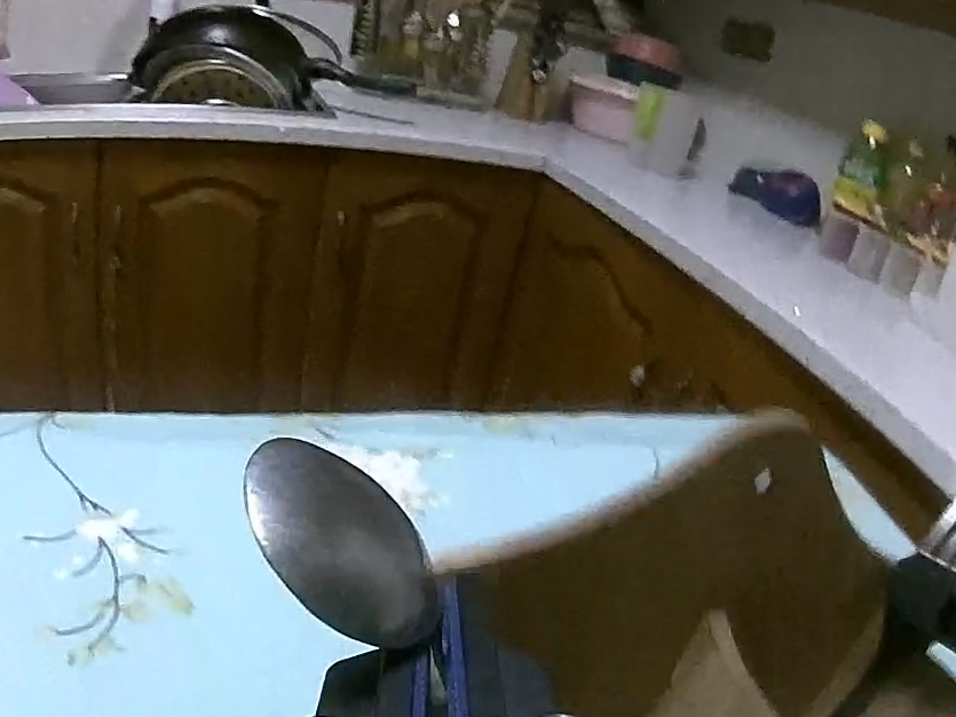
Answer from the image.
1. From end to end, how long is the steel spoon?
37 mm.
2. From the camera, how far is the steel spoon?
102 mm.
